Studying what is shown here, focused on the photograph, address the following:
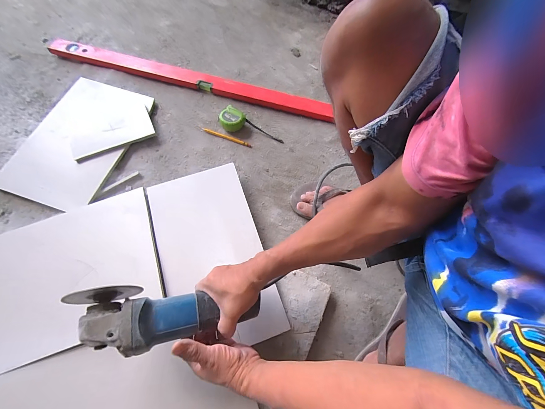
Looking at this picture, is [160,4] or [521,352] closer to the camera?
[521,352]

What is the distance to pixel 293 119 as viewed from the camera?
69.6cm

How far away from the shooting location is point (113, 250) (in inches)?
20.07

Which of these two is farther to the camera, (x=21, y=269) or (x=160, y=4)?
(x=160, y=4)

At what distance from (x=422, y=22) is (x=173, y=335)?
0.487m

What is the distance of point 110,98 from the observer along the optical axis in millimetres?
667

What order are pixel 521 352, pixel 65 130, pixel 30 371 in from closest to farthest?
pixel 521 352, pixel 30 371, pixel 65 130

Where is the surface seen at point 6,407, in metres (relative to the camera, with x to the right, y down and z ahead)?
(-0.457, 0.348, 0.413)

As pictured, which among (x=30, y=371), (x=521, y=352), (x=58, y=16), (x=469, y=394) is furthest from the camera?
(x=58, y=16)

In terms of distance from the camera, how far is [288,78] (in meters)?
0.749

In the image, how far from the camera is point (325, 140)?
674mm

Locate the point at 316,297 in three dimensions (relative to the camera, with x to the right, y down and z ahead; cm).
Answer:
(9.3, 19.5, 50.7)

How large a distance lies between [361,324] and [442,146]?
16.96 inches

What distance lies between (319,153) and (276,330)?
0.447 m

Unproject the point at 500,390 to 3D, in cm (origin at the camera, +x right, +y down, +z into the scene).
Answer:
(22.4, 18.3, 23.7)

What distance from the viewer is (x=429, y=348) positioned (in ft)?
0.995

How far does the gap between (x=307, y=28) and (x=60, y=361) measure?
44.14 inches

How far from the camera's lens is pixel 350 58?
259 millimetres

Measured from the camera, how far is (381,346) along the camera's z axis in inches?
18.63

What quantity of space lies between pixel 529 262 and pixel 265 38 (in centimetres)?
88.9

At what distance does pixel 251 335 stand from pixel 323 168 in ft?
1.415

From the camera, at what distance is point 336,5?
852 mm
